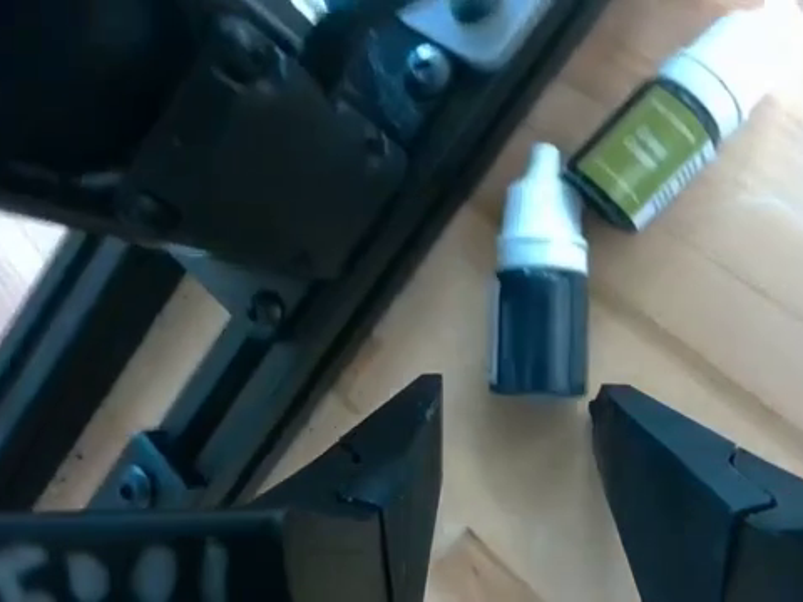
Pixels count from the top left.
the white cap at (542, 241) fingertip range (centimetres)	3
